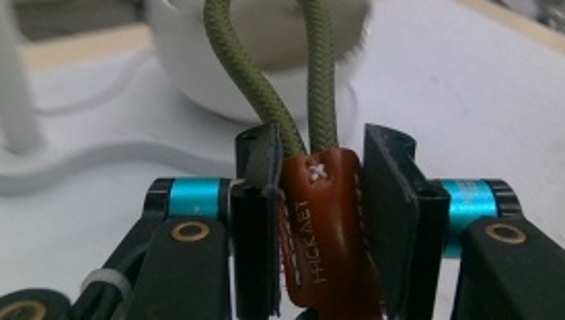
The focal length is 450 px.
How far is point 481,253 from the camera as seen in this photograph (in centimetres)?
6.8

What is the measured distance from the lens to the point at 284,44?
0.232 metres

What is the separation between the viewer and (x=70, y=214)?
0.774 ft

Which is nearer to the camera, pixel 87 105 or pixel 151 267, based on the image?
pixel 151 267

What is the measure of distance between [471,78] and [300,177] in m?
0.370

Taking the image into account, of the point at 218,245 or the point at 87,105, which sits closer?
the point at 218,245

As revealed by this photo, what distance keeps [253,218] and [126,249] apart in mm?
22

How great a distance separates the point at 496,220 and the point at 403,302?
0.073 ft

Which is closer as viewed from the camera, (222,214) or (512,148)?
(222,214)

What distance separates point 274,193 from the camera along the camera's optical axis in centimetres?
8.2

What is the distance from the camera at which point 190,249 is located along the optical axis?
69mm

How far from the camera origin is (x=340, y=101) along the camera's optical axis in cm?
33.1

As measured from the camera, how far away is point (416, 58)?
43.2 cm

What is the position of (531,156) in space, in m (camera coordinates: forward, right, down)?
(0.335, 0.187, -0.002)

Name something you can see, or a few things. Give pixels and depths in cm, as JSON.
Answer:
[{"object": "keychain", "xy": [325, 230], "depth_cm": 9.5}]

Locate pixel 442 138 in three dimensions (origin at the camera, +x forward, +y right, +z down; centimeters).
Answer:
(33.6, 12.0, -1.6)

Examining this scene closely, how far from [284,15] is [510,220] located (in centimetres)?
17.2

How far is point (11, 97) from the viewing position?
0.746 feet
